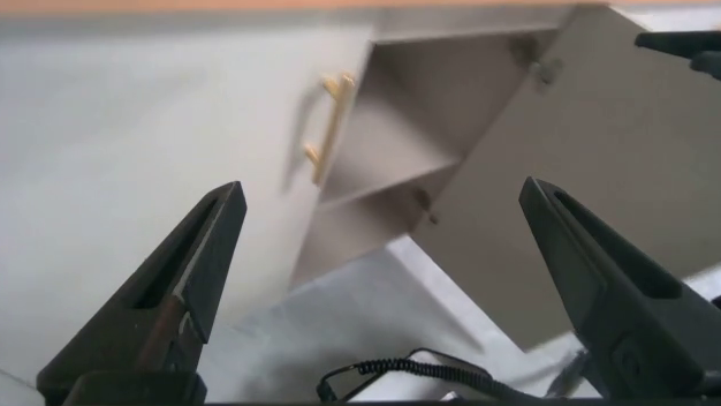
i need the depth for the point at <409, 138>
Options: 43 inches | 31 inches | 22 inches
=> 31 inches
The point at <96, 85> and the point at <453, 314>: how much farther off is the second one?
Options: 47 inches | 33 inches | 23 inches | 16 inches
=> 33 inches
Checking: how far is the point at <290, 29> from my camera right now?
Options: 10 inches | 17 inches | 29 inches
=> 10 inches
Tell me if the point at <32, 272> is beyond 6 inches from the camera.
Options: No | Yes
=> Yes
Depth reading at the point at <149, 58>?
Options: 8 inches | 4 inches
=> 8 inches
How far off is the point at <186, 120> from whoever took this picture?
Options: 18 inches | 6 inches | 10 inches
=> 10 inches
How far do you reckon the point at <186, 120> is from the point at <453, 314>?
Options: 71 inches | 37 inches
=> 37 inches
